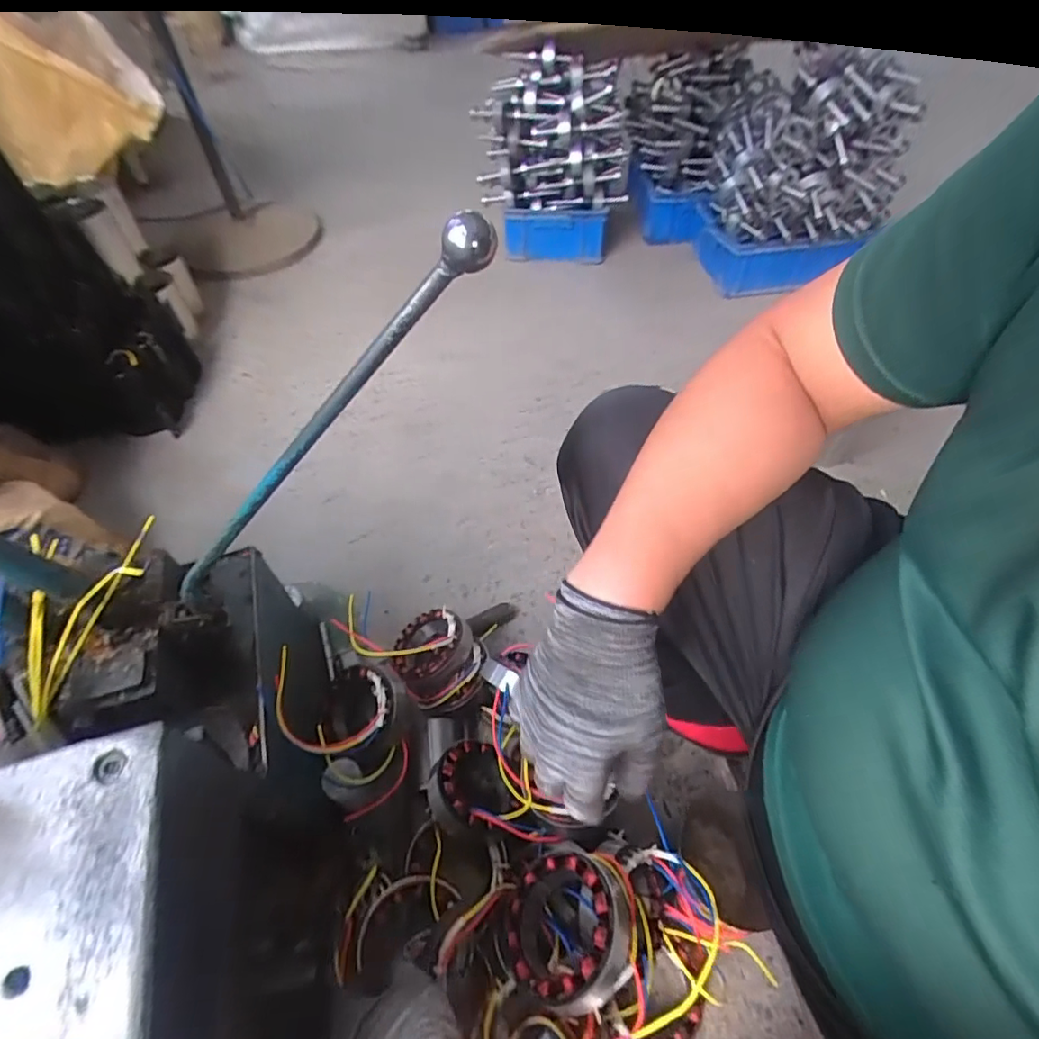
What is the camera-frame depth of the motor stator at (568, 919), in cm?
50.4
